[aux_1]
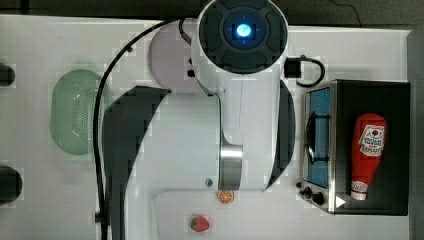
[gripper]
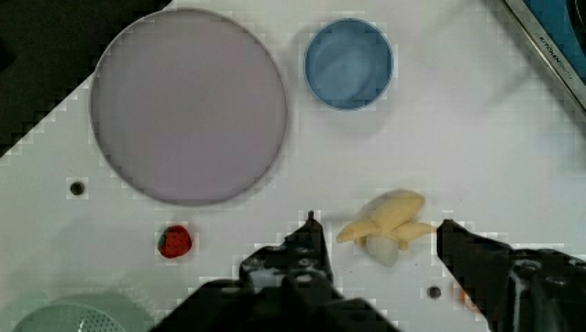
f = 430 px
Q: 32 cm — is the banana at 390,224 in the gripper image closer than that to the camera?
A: No.
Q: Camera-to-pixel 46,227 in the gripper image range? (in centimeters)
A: About 57.2 cm.
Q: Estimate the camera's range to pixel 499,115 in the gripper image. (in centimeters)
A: About 58.2 cm.
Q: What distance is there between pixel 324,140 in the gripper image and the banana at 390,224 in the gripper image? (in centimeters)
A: About 14.2 cm.
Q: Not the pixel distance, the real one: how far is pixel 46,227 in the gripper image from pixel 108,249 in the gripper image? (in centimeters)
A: About 8.8 cm.
